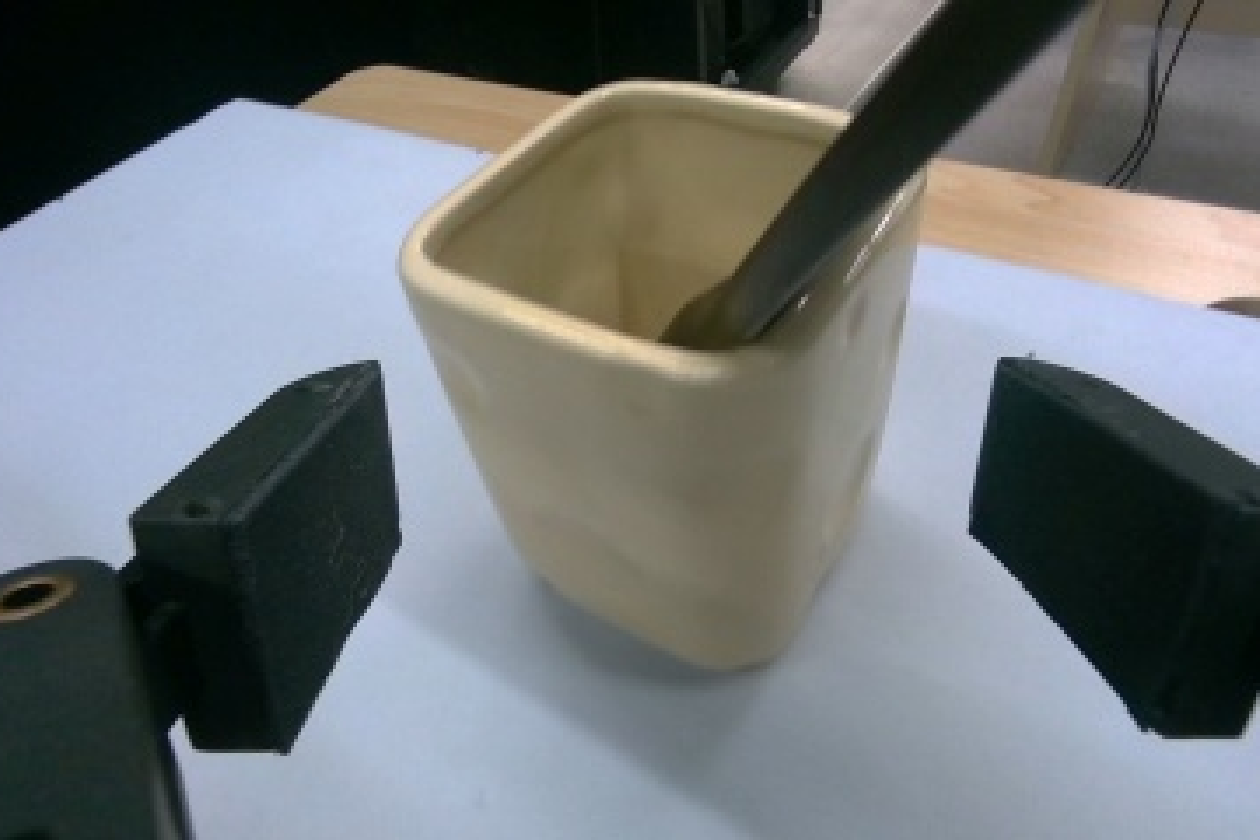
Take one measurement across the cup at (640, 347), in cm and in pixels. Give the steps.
Actual size ≈ 12.8 cm
Edge pixels: (588, 611), (693, 86)
Apparent size = √((693 - 588)² + (611 - 86)²) = 535 px
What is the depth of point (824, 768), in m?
0.177
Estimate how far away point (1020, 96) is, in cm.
166.1
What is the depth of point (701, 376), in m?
0.113
